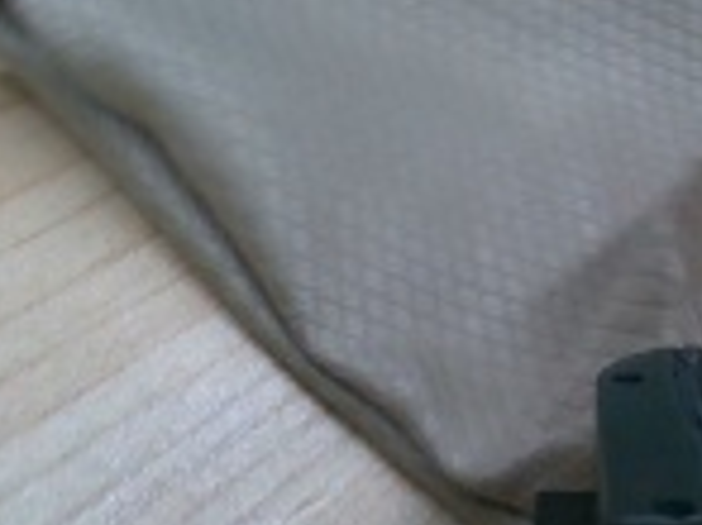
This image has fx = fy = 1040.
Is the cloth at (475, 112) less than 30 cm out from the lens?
yep

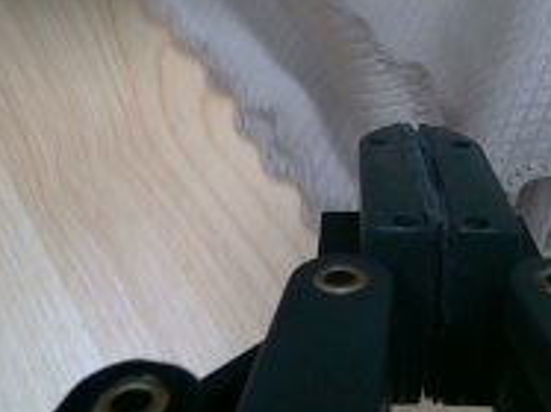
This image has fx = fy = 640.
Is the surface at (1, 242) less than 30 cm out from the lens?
yep

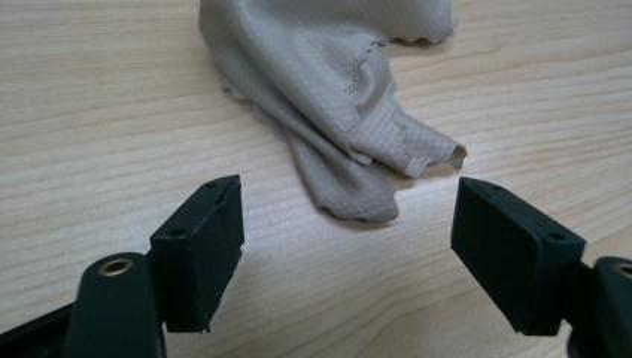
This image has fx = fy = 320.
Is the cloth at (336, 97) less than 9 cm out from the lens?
nope

